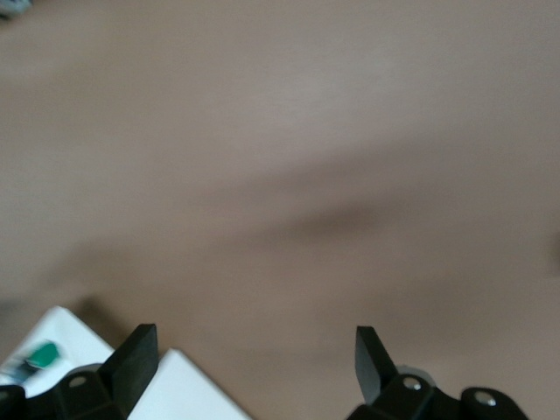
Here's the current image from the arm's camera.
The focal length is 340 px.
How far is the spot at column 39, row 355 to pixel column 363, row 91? 59.7 cm
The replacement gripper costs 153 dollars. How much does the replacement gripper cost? 153 dollars
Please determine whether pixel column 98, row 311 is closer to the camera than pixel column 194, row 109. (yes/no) No
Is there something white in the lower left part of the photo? Yes, there is.
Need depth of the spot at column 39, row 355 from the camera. 49.3 cm
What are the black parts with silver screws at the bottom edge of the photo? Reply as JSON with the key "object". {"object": "gripper fingers"}
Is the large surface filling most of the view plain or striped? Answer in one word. Plain
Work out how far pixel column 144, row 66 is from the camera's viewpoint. 47.7 cm
